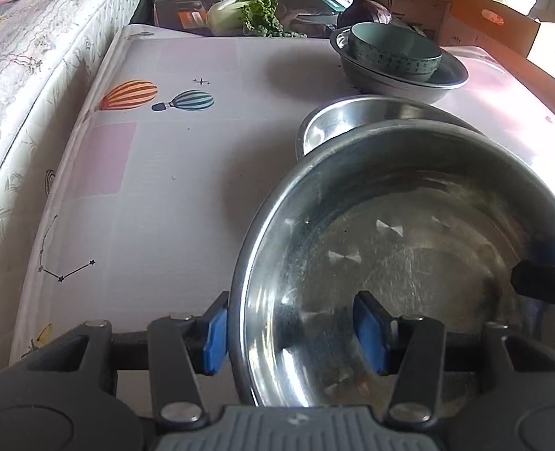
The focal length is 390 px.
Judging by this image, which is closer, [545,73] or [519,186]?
[519,186]

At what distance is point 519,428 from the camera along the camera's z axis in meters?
0.049

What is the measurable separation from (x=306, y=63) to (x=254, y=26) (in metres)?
0.164

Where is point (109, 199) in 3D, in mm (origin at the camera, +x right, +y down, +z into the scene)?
(-129, -19, 277)

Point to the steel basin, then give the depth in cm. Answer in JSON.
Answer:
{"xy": [402, 270], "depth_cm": 17.4}

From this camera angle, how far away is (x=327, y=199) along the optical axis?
0.167m

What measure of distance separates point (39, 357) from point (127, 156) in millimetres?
263

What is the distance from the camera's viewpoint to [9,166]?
33.4cm

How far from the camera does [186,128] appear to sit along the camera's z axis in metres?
0.343

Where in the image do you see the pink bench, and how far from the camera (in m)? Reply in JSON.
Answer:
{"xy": [189, 167], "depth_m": 0.308}

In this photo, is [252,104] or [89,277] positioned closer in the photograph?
[89,277]

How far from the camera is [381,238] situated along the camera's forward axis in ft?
0.586

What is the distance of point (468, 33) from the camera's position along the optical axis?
1.020m

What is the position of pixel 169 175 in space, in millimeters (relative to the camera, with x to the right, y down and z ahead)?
(-86, -39, 298)

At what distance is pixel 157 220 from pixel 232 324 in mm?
167

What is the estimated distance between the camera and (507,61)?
3.038ft

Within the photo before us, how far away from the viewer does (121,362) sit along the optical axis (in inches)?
3.48

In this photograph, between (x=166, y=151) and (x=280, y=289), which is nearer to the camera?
(x=280, y=289)

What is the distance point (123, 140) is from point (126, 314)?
175 millimetres
